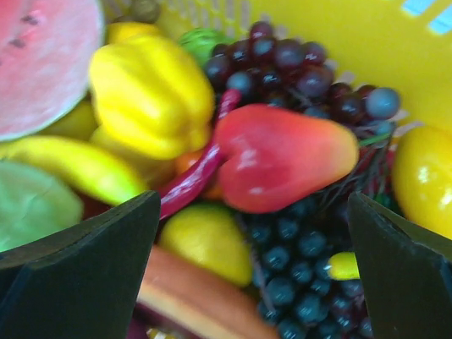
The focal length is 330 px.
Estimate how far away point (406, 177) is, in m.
0.222
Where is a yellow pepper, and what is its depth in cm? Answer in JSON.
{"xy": [151, 92], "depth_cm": 19.4}
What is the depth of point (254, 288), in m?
0.224
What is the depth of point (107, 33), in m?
0.255
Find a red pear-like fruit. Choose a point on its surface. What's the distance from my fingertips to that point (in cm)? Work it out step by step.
Where the fingertips would meet: at (252, 201), depth ≈ 14.9 cm
Red pear-like fruit: at (282, 155), depth ≈ 17.6 cm
Ahead = object depth − fingertip depth = 17.6 − 14.9 = 2.7 cm
Right of the fingertips ≈ 1.5 cm
Down from the fingertips ≈ -2.0 cm
Distance = √(ahead² + right² + down²) = √(2.7² + 1.5² + (-2.0)²) = 3.7 cm
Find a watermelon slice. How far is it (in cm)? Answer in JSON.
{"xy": [41, 41], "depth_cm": 22.2}
